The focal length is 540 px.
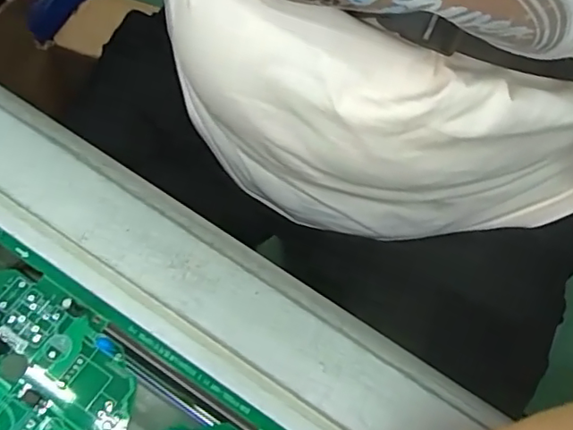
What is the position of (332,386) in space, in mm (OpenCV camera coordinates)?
(17, 62, 197)

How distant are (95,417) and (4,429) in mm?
31

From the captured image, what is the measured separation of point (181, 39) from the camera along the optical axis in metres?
0.329

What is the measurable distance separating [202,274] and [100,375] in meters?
0.053

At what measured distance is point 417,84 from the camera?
0.264m

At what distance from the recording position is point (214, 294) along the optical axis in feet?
0.692

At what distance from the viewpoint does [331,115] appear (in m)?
0.276

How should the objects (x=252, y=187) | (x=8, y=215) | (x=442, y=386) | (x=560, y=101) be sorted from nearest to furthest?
(x=442, y=386), (x=8, y=215), (x=560, y=101), (x=252, y=187)

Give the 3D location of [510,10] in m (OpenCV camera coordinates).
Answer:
(0.074, -0.068, 0.175)

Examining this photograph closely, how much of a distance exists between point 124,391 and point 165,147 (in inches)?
8.99

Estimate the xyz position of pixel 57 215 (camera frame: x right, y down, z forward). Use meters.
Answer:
(-0.090, 0.000, 0.222)

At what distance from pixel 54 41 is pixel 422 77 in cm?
87.3

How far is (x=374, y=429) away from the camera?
19.3 centimetres

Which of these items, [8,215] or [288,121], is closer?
[8,215]

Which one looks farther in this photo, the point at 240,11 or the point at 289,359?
the point at 240,11

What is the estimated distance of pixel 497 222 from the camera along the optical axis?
37.4 centimetres

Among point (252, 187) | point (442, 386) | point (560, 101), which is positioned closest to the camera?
point (442, 386)

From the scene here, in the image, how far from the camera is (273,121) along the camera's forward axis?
299 mm

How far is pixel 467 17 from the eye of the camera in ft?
0.593

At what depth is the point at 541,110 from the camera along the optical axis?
0.859 ft

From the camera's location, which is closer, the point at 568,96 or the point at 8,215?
the point at 8,215

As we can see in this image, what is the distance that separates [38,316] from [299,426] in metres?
0.109

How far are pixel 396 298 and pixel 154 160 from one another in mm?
216
